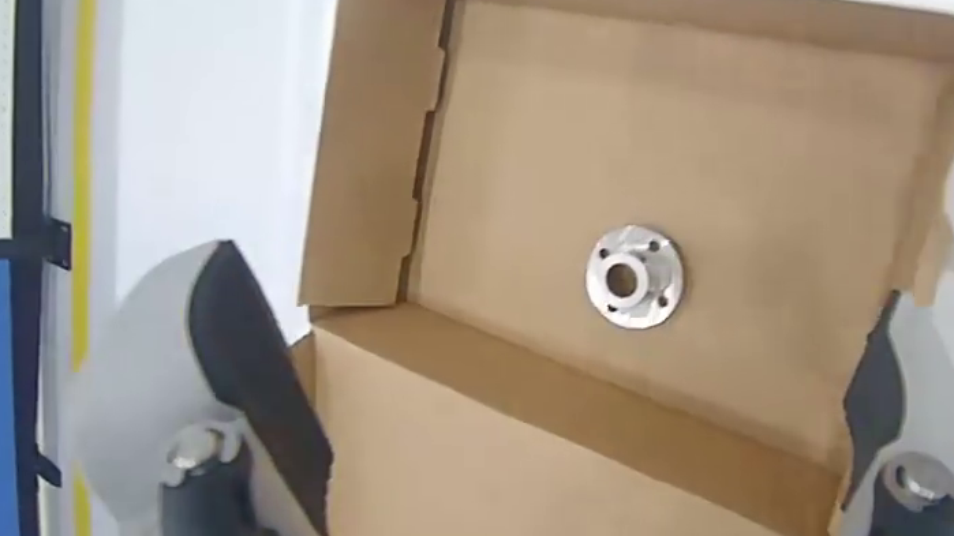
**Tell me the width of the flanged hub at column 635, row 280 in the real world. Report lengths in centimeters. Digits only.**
4.9

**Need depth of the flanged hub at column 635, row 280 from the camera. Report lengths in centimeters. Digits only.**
33.6

